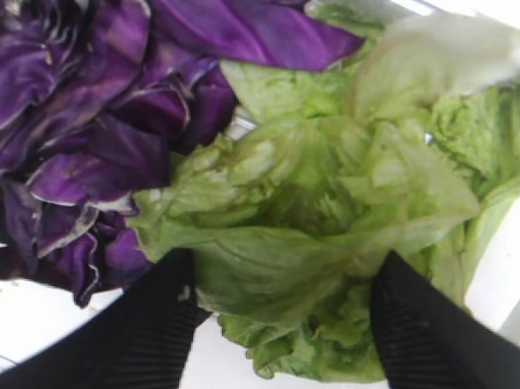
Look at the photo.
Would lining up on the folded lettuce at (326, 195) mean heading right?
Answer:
yes
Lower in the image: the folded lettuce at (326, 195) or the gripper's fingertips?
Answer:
the gripper's fingertips
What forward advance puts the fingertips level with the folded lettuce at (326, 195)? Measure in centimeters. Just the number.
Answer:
2.0
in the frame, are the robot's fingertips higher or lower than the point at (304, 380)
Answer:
higher
